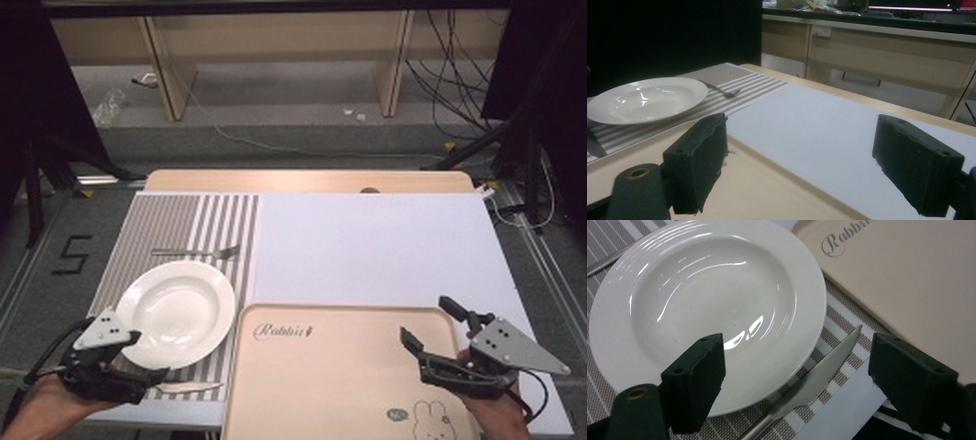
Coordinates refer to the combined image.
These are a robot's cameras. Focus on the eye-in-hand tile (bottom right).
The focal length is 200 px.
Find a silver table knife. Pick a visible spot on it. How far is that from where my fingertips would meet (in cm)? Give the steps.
Where the fingertips would meet: pixel (798, 343), depth ≈ 11.4 cm
Silver table knife: pixel (812, 379), depth ≈ 18.6 cm
Forward = object depth − fingertip depth = 18.6 − 11.4 = 7.2 cm
Right of the fingertips ≈ 1.9 cm
Down from the fingertips ≈ 3.8 cm
Straight-line distance = √(forward² + right² + down²) = √(7.2² + 1.9² + 3.8²) = 8.4 cm
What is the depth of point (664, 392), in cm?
6.6
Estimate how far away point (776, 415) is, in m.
0.175
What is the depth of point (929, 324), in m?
0.205
